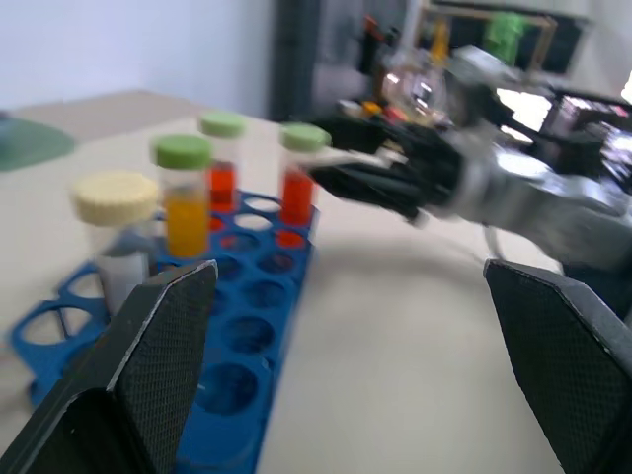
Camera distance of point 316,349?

26.6 cm.

